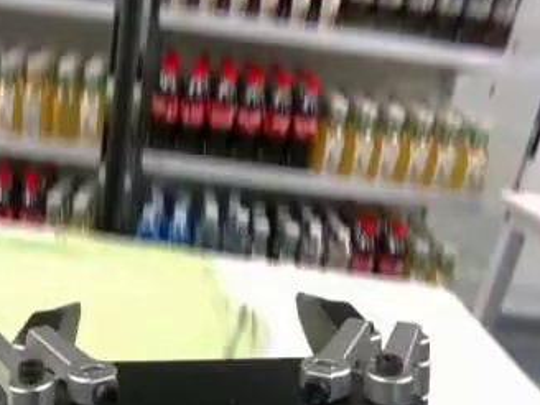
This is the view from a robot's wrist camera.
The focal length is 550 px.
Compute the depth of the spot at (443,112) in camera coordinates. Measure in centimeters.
151.2
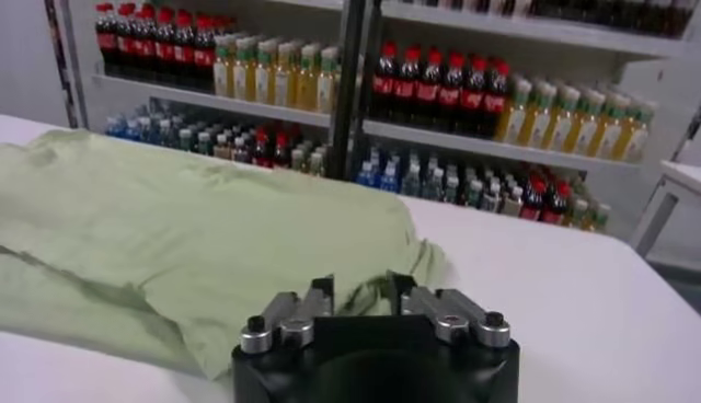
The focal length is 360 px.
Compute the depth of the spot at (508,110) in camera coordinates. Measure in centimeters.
113.5
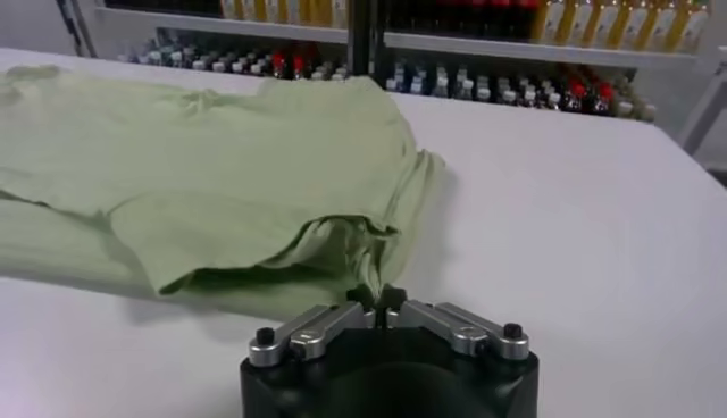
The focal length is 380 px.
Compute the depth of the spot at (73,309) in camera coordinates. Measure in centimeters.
23.2
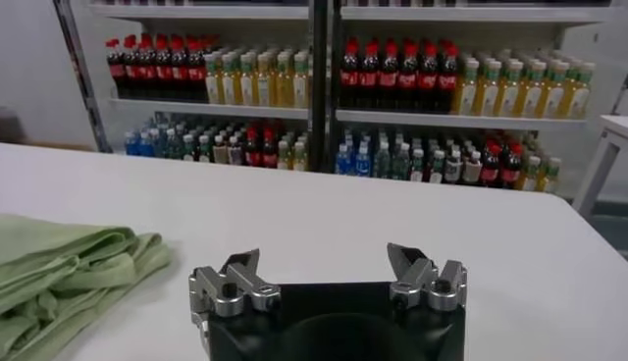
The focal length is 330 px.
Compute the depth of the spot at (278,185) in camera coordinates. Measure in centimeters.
56.0
